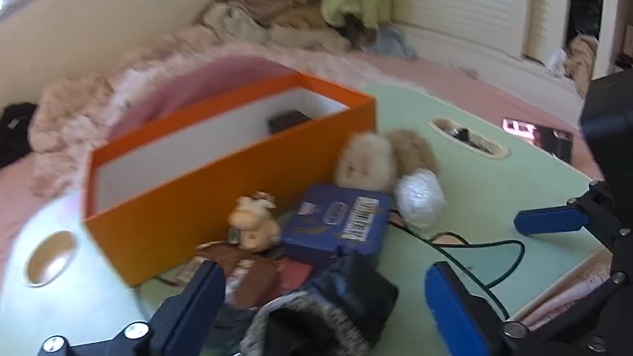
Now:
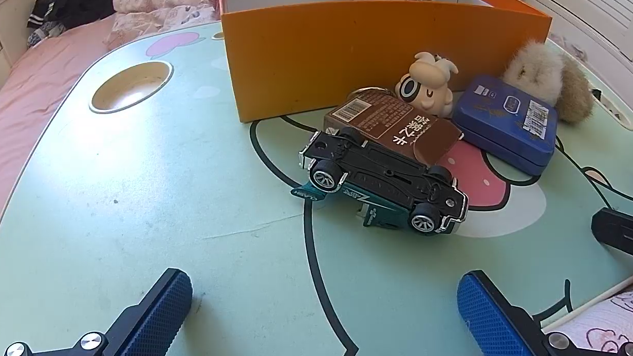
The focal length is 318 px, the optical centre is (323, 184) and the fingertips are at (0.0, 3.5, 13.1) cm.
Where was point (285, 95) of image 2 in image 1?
[153, 261]
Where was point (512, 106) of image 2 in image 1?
[334, 216]
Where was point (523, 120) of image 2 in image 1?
[343, 228]
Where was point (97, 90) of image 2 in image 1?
[29, 262]
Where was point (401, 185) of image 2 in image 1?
[221, 334]
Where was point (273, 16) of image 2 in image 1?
[120, 213]
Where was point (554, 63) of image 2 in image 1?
[379, 150]
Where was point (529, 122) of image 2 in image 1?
[350, 227]
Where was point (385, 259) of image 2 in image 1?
out of view
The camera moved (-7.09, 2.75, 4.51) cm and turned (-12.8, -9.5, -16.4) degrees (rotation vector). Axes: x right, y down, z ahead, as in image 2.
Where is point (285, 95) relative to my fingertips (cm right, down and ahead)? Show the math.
Same point in image 1: (153, 261)
Lens distortion: too large to triangulate
Depth by eye ≈ 17.2 cm
Right of the camera ≈ -2.1 cm
Down from the camera ≈ -5.0 cm
Offset = (right, down, depth) - fingertips = (-2.1, -5.0, 17.2) - (0.0, 3.5, 13.1) = (-2.1, -8.5, 4.1) cm
If I closed now, would that point be between the fingertips? no
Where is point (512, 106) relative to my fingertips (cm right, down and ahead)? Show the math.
Same point in image 1: (334, 216)
Lens distortion: too large to triangulate
Depth by eye ≈ 16.2 cm
Right of the camera ≈ 11.3 cm
Down from the camera ≈ -4.7 cm
Offset = (right, down, depth) - fingertips = (11.3, -4.7, 16.2) - (0.0, 3.5, 13.1) = (11.3, -8.2, 3.1) cm
If I closed now, would that point be between the fingertips? no
